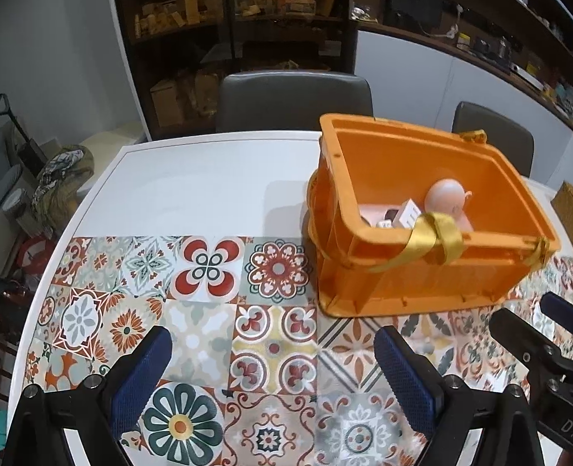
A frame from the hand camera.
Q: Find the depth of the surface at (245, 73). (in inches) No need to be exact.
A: Depth: 20 inches.
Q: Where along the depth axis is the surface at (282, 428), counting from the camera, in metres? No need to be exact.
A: About 0.20 metres.
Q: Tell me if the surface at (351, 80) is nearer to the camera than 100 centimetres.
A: yes
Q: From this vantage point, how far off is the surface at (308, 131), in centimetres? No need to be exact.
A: Looks like 59 centimetres.
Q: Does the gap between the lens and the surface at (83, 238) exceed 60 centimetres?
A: no
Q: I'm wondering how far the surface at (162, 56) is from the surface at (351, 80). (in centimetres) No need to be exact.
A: I get 92 centimetres.
